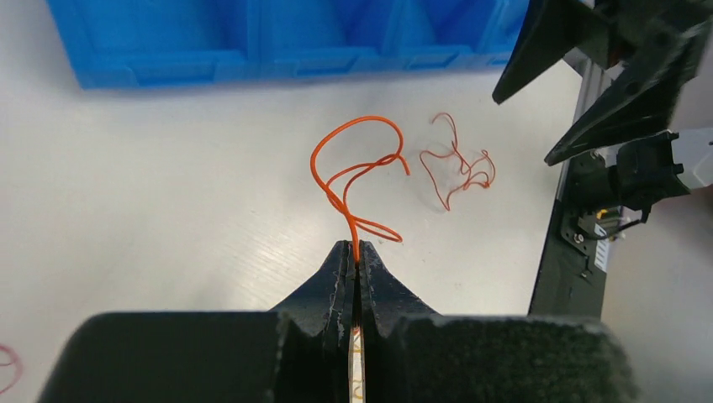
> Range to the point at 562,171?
59.4 cm
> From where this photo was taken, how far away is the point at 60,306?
29.4 cm
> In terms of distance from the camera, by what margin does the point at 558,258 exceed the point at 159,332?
50.6 cm
